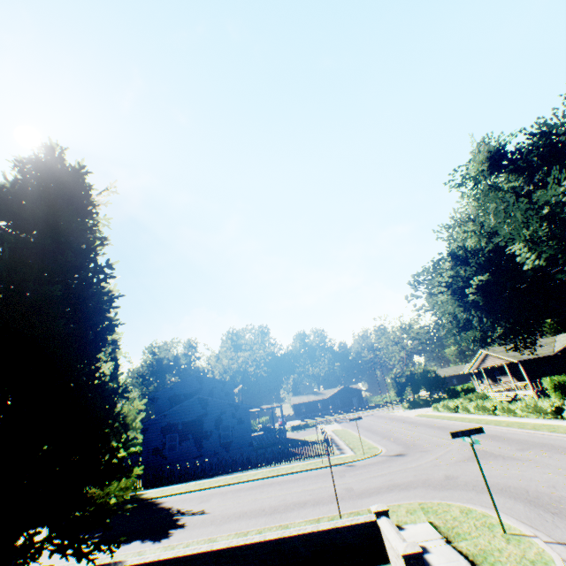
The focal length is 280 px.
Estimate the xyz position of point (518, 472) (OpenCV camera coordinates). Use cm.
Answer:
(976, 786, 1172)

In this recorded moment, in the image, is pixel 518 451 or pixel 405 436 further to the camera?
pixel 405 436

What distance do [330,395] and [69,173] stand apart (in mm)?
77934

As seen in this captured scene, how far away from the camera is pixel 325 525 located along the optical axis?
8109mm

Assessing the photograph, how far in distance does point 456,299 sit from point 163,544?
27.1 metres

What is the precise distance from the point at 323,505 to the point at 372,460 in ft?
25.0

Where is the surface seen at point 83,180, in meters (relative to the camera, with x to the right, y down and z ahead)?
(-8.16, -4.18, 11.58)

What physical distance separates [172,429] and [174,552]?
2152cm

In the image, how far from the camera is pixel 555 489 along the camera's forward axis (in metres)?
9.63

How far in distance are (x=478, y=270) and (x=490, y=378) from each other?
3420 cm

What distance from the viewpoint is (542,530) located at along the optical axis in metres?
7.54

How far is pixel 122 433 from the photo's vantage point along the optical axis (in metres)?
8.82

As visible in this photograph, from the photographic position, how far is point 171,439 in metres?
35.2

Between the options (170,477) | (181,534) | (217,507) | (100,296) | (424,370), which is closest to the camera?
(100,296)

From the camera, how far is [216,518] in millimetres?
12852

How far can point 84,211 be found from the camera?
477 inches

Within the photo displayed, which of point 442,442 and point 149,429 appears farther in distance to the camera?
point 149,429

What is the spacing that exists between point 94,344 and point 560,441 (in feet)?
75.4

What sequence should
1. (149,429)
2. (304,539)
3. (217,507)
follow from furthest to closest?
(149,429)
(217,507)
(304,539)

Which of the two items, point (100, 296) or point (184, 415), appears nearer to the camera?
point (100, 296)

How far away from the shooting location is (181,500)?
17141mm

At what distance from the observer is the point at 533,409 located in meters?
21.8

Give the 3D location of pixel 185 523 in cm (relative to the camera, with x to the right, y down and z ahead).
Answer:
(-449, 1104, 1301)
